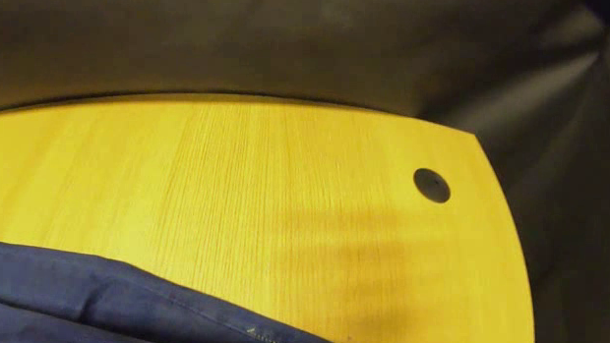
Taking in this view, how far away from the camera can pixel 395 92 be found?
0.462 metres

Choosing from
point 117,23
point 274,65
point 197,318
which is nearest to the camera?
point 197,318

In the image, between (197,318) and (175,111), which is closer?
(197,318)

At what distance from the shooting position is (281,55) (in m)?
0.388

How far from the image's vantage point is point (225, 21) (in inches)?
13.01

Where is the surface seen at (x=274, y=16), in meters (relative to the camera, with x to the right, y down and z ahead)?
(-0.020, -0.212, 0.334)

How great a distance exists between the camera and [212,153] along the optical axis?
368 millimetres

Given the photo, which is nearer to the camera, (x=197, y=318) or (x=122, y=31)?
(x=197, y=318)

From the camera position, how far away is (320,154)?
401 mm

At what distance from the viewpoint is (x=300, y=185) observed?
35.9 cm

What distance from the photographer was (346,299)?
0.888ft

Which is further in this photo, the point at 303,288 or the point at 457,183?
the point at 457,183

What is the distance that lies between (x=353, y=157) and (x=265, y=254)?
192mm

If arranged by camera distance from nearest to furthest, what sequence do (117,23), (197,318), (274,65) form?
(197,318) < (117,23) < (274,65)

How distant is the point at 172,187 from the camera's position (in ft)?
1.058

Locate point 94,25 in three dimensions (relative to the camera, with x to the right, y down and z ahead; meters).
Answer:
(-0.222, -0.223, 0.282)

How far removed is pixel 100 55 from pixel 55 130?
0.468ft

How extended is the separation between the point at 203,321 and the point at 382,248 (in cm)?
20.0

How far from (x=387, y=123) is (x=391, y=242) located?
0.233 meters

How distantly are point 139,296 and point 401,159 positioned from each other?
37.1 centimetres

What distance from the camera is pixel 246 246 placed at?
0.951ft

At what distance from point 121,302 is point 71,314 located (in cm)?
4.6

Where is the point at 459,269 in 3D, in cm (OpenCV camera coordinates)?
(18.8, 11.2, 32.3)
